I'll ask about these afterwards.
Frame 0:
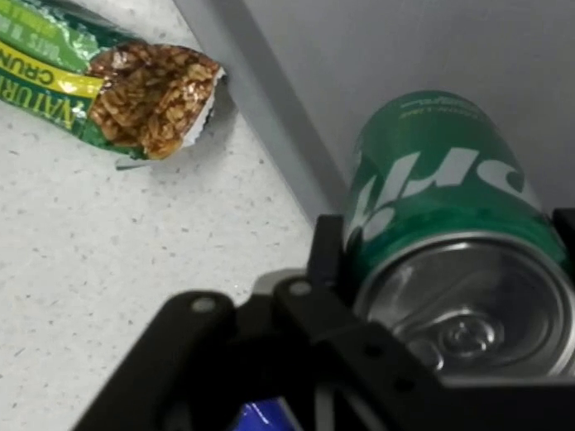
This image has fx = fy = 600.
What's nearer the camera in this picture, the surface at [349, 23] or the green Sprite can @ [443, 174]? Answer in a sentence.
The green Sprite can @ [443, 174] is the nearer one.
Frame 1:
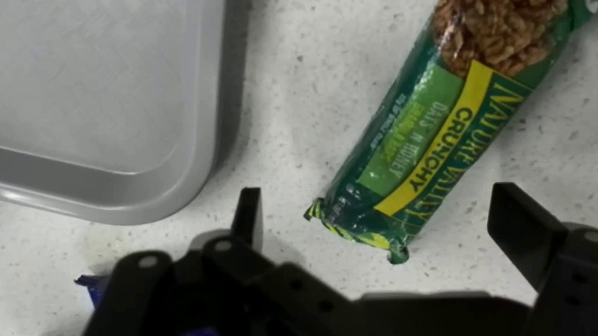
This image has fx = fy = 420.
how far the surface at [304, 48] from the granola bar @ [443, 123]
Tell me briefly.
roughly 6.1 centimetres
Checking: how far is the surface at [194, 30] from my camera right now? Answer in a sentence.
It's 15.4 centimetres away.
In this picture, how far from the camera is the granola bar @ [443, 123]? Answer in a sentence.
The depth is 14.8 centimetres.
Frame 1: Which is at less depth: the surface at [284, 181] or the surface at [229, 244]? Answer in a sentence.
The surface at [229, 244] is closer.
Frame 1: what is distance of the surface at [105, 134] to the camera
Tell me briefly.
Around 19.7 centimetres.
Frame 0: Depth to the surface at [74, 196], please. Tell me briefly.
Around 26.1 centimetres.
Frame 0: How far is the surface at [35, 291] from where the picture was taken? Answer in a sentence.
I'd estimate 28.0 centimetres.
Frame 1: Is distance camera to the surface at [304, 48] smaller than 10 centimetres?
No.
